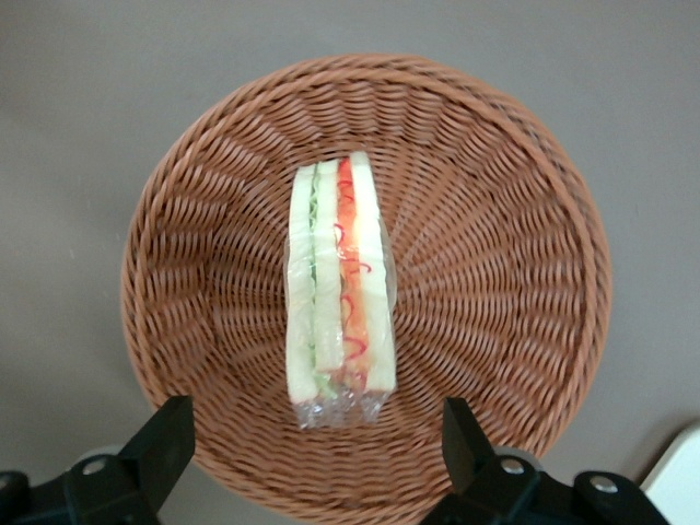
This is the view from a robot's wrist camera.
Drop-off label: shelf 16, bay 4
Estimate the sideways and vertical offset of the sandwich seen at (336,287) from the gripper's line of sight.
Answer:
4 millimeters right; 36 millimeters up
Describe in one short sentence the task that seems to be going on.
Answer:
A gripper seems to be picking up a wrapped sandwich from a wicker basket or placing it there.
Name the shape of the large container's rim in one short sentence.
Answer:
The rim is round.
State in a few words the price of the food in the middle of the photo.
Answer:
Can't tell from the photo.
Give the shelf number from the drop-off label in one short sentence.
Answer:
The label says shelf 16.
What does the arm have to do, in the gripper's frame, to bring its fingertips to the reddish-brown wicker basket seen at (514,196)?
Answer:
115 millimeters right; 79 millimeters up; 119 millimeters forward
